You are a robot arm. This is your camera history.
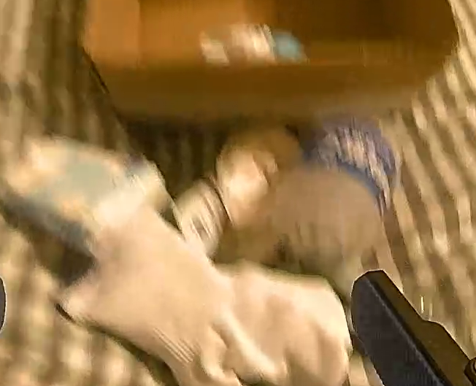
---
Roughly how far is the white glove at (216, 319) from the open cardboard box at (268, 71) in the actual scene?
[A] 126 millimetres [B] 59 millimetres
[A]
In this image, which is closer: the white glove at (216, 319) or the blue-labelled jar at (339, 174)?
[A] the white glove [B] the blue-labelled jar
[A]
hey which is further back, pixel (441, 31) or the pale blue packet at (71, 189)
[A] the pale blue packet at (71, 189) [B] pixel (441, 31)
[B]
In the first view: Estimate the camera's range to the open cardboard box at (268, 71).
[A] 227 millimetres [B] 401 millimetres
[A]
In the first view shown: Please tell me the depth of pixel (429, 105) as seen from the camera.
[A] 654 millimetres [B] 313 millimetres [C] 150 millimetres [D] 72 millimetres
[B]
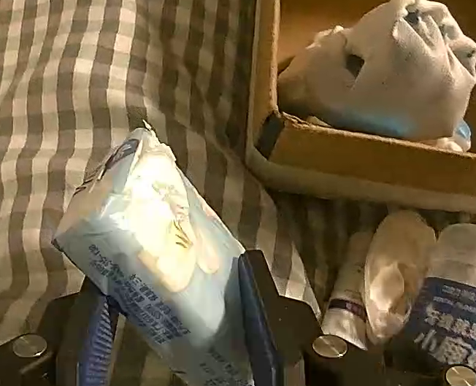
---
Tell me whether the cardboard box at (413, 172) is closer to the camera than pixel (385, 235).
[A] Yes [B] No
[A]
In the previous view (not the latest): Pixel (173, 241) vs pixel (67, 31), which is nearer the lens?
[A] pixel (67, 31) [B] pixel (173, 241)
[B]
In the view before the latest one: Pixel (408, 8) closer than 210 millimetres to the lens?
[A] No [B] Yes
[A]
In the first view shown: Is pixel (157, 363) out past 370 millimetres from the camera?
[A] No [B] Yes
[A]
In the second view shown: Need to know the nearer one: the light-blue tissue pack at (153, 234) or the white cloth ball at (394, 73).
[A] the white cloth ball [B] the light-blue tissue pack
[B]
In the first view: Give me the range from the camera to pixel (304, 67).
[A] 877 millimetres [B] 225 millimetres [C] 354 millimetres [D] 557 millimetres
[B]
